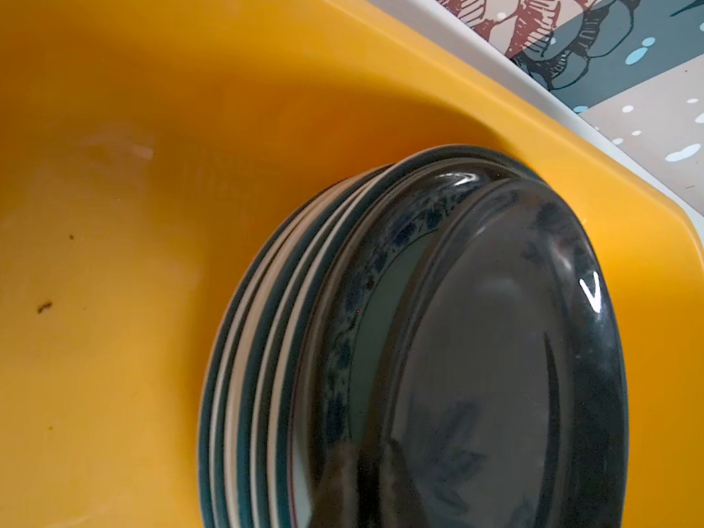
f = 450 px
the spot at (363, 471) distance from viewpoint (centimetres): 9.7
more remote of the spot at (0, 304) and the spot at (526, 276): spot at (526, 276)
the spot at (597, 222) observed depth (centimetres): 24.6
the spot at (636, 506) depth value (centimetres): 26.8
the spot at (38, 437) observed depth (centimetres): 13.7
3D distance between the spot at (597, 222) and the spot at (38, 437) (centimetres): 26.0
